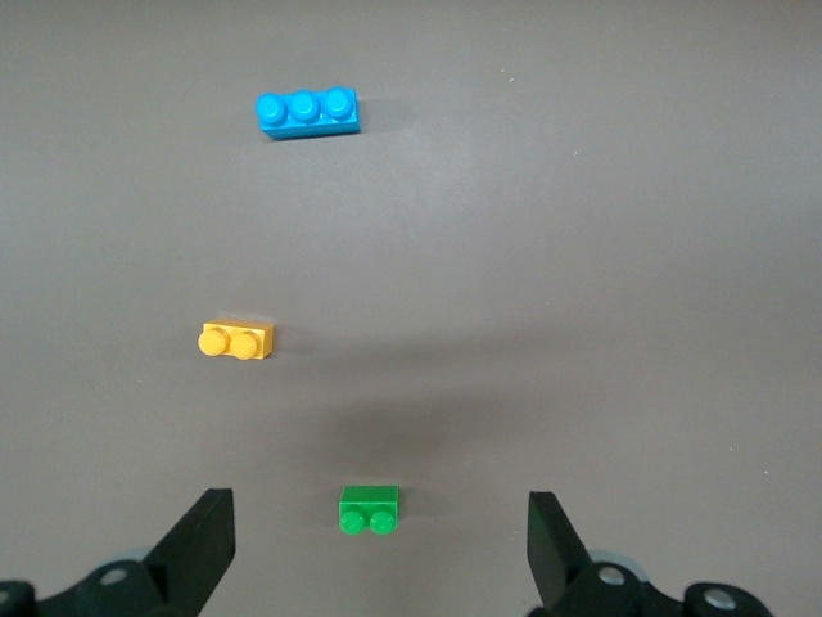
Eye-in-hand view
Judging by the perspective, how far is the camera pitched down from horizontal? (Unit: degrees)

82 degrees.

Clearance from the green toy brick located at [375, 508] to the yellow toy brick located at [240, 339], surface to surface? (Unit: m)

0.17m.

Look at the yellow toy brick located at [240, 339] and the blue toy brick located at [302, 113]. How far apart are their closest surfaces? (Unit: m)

0.18m.

